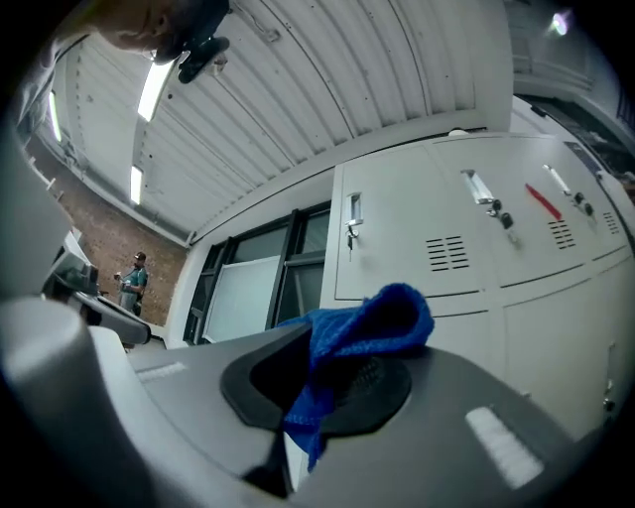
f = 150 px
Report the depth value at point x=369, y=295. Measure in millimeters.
245
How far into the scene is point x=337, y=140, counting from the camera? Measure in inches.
50.2
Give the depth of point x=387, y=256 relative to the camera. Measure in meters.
0.260
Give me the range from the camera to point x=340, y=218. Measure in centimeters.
35.7
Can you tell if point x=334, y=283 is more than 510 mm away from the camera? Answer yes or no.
No
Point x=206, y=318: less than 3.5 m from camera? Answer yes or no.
Yes
